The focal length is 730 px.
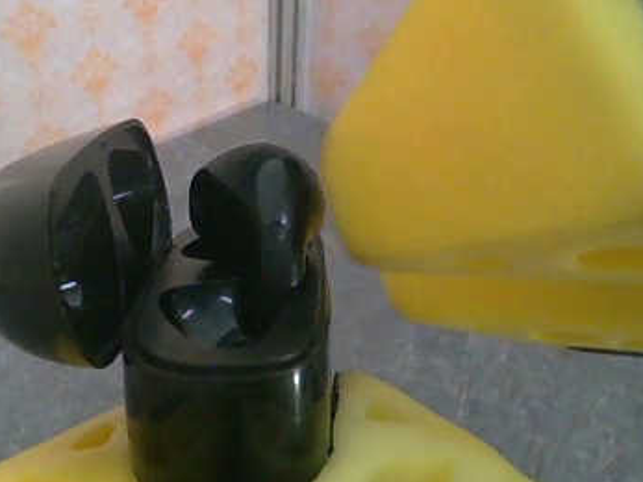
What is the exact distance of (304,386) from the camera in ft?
0.24

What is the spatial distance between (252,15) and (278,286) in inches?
33.28

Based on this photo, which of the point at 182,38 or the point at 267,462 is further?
the point at 182,38

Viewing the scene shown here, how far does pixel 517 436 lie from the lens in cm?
48.8

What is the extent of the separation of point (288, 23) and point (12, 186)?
2.815ft

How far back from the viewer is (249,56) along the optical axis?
89.6 cm

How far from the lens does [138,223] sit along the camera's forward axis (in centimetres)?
8.8

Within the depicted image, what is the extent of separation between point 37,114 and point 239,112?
27.8 cm

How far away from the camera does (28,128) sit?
2.237 ft

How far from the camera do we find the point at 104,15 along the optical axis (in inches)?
27.69

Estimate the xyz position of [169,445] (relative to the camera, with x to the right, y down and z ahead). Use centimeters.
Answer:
(-1.5, 2.0, 7.3)

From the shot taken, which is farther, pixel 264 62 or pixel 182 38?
pixel 264 62

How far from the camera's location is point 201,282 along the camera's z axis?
0.266 feet

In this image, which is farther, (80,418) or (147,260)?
(80,418)

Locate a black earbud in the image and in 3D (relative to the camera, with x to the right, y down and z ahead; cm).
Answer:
[260,219], at (-0.7, -0.2, 7.9)

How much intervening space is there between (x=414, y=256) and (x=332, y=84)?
866mm

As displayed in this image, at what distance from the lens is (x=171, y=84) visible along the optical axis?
81.0 centimetres

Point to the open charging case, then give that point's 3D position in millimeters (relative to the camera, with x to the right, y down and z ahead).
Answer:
(217,366), at (-10, 12, 70)

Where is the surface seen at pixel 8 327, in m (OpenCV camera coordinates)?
(-0.034, 0.009, 0.076)
